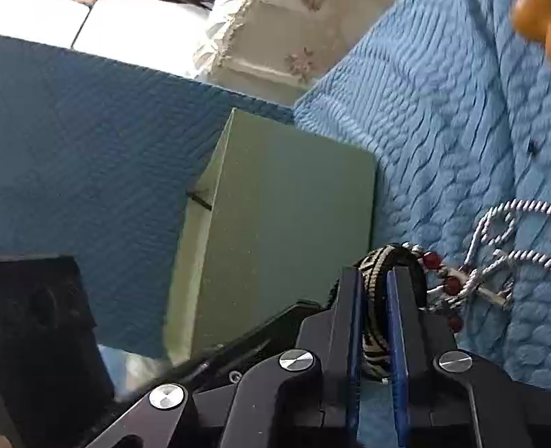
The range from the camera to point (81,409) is 16.5 centimeters.
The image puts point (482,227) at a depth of 17.8 centimeters.
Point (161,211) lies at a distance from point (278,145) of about 26.0 centimeters.
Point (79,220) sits 46.0 centimeters from the camera.
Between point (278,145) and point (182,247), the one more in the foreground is point (278,145).
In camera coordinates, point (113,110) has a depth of 48.6 centimeters.
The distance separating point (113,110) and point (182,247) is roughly 19.2 centimeters.
